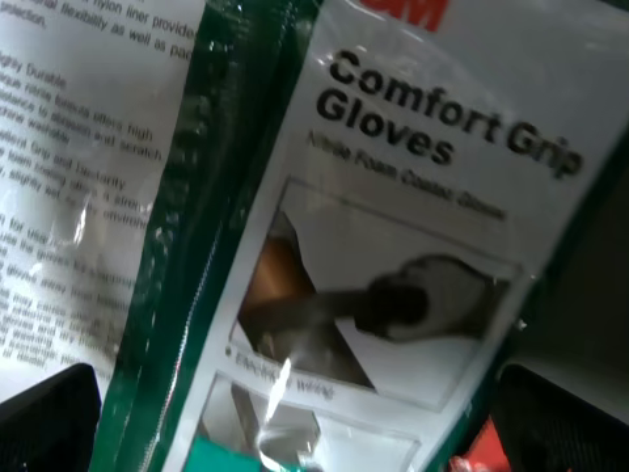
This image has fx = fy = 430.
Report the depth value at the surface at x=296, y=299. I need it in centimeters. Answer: Its depth is about 9.3 cm.
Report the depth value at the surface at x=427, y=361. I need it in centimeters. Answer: Its depth is about 9.7 cm.
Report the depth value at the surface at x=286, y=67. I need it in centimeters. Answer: Its depth is about 8.0 cm.
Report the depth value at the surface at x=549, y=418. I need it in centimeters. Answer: Its depth is about 7.6 cm.
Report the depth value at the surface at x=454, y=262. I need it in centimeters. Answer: Its depth is about 9.0 cm.
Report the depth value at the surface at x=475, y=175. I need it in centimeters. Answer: Its depth is about 8.5 cm.
